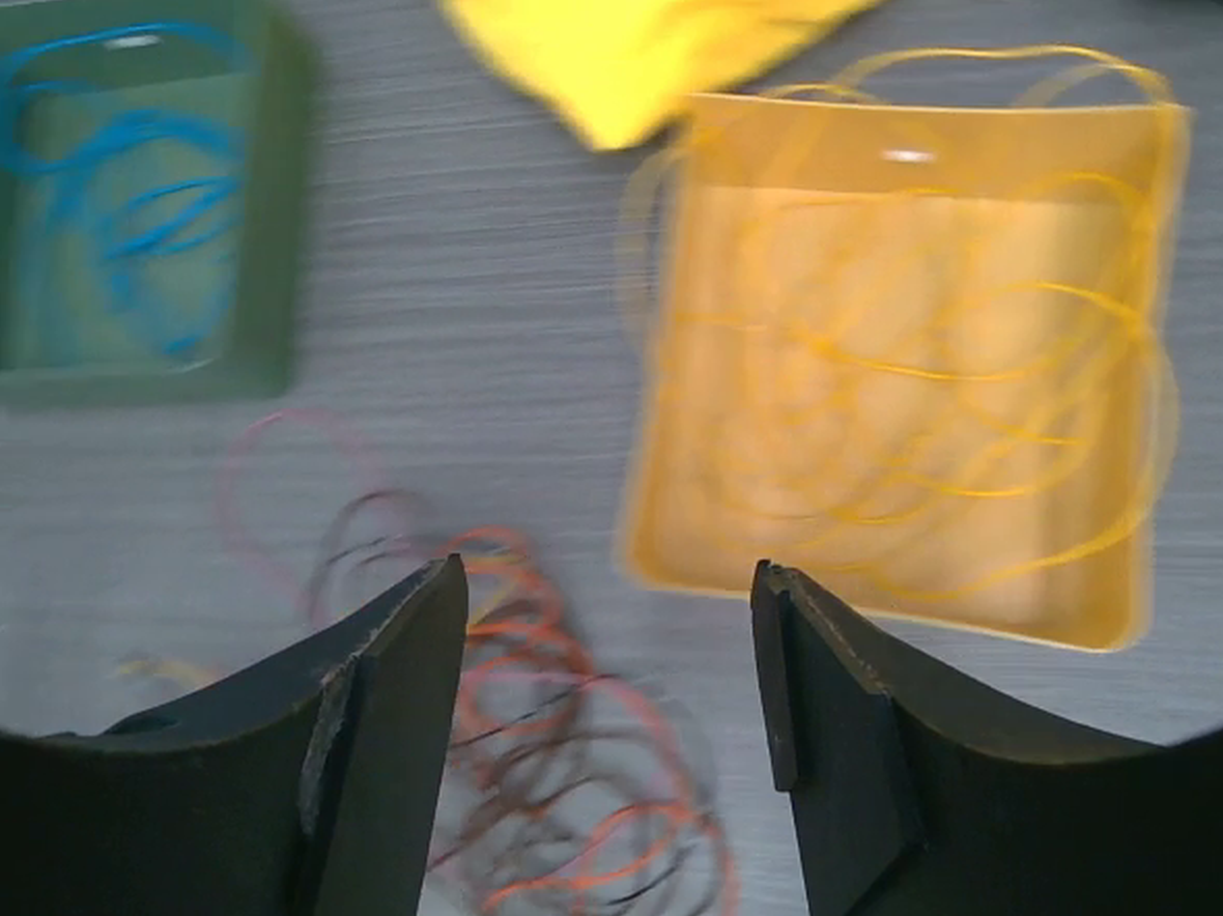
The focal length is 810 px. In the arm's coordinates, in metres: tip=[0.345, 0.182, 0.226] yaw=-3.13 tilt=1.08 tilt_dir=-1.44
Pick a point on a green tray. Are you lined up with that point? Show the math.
Green tray: at (264, 98)
Where the gripper would land if lowered straight down: (724, 622)
Gap right in the picture: about -0.216 m
Gap up in the picture: about 0.252 m
Picture right, in the arm's axes = (cos(yaw), sin(yaw)) = (cos(-3.13), sin(-3.13)) = (-1.000, -0.012)
Picture up, in the arm's axes = (-sin(yaw), cos(yaw)) = (0.012, -1.000)
Move = gap right * picture right + gap up * picture up = -0.216 * (-1.000, -0.012) + 0.252 * (0.012, -1.000) = (0.219, -0.249) m
Target = tip + move = (0.345, 0.182) + (0.219, -0.249) = (0.564, -0.067) m
Length of the move = sqrt(0.219^2 + (-0.249)^2) = 0.332 m
Lined up (within 0.02 m)? 0.332 >= 0.02, so no
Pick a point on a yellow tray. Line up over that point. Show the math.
Yellow tray: at (813, 438)
Where the gripper would land if lowered straight down: (724, 622)
Gap right in the picture: about 0.041 m
Gap up in the picture: about 0.081 m
Picture right, in the arm's axes = (cos(yaw), sin(yaw)) = (cos(-3.13), sin(-3.13)) = (-1.000, -0.012)
Picture up, in the arm's axes = (-sin(yaw), cos(yaw)) = (0.012, -1.000)
Move = gap right * picture right + gap up * picture up = 0.041 * (-1.000, -0.012) + 0.081 * (0.012, -1.000) = (-0.040, -0.081) m
Target = tip + move = (0.345, 0.182) + (-0.040, -0.081) = (0.305, 0.101) m
Length of the move = sqrt((-0.040)^2 + (-0.081)^2) = 0.090 m
Lined up before moving (within 0.02 m)? 0.090 >= 0.02, so no
